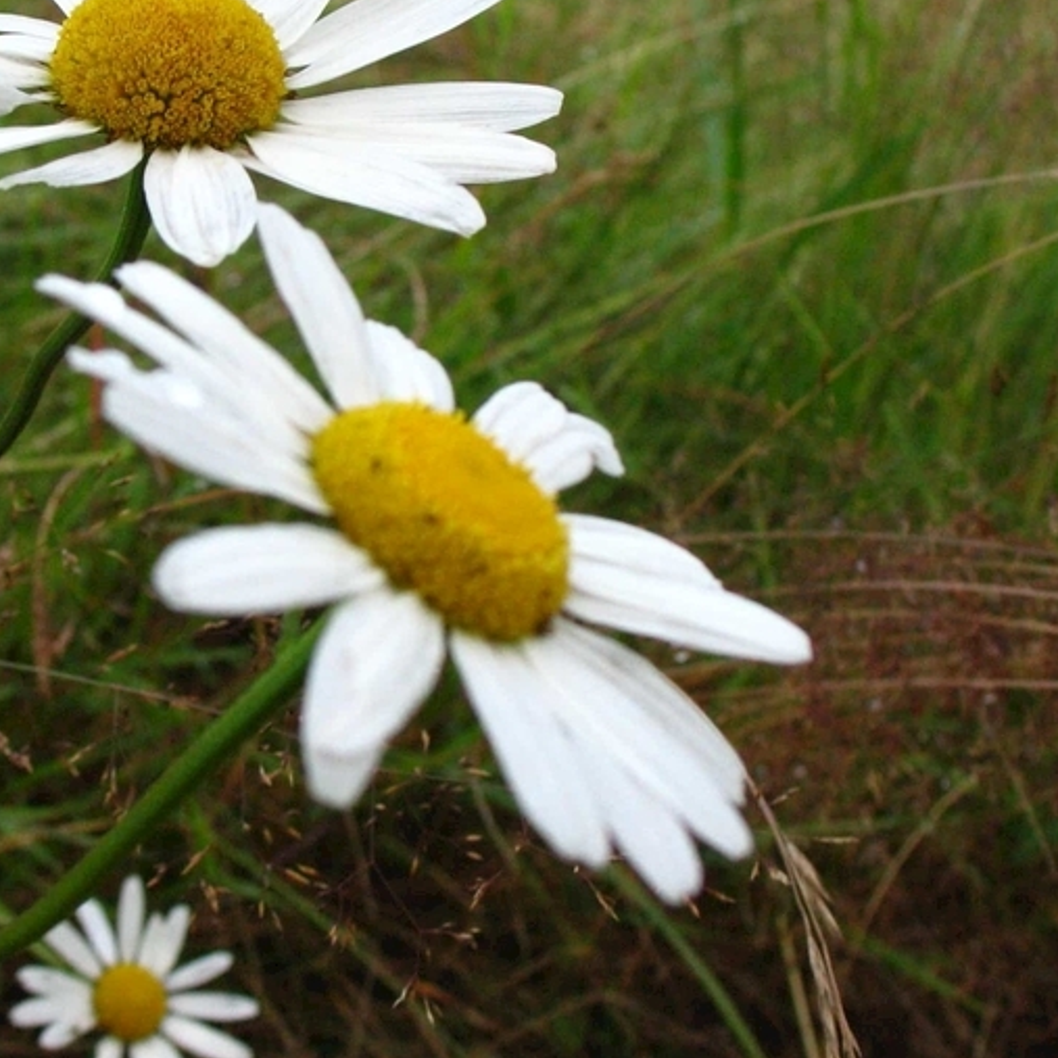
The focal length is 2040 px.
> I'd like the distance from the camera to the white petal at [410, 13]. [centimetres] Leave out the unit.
13.4
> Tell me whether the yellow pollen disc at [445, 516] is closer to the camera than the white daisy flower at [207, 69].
Yep.
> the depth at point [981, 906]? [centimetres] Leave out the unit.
20.0
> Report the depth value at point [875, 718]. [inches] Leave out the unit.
7.2
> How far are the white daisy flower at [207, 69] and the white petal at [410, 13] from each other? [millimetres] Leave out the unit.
17
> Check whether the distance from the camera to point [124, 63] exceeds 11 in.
Nope.
